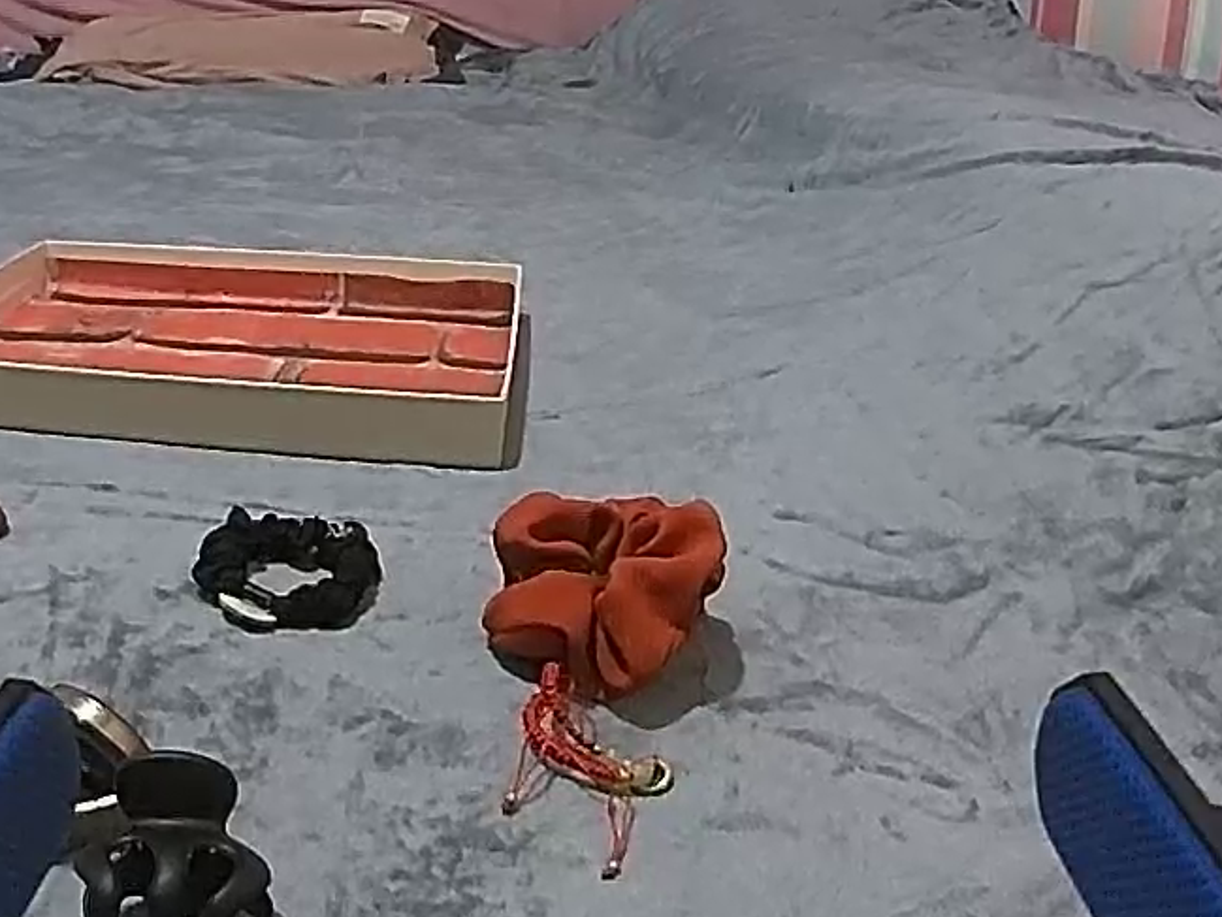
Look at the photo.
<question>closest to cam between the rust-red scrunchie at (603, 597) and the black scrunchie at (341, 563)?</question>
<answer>The rust-red scrunchie</answer>
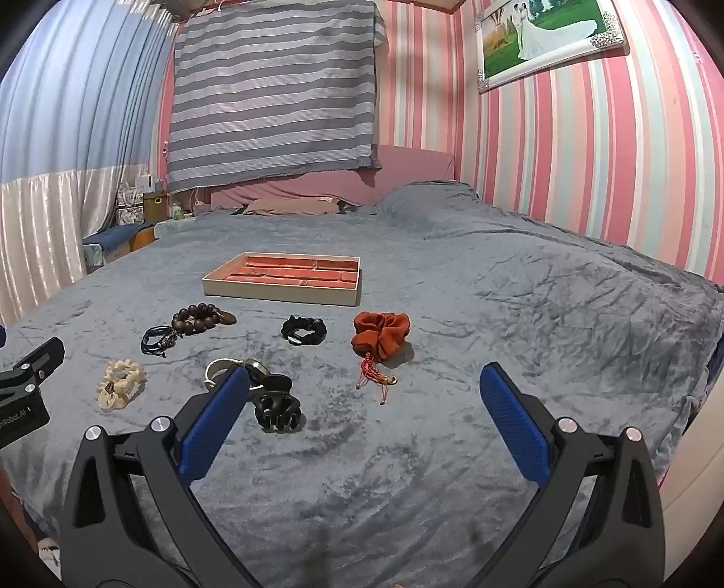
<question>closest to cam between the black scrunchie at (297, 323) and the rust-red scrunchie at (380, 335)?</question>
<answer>The rust-red scrunchie</answer>
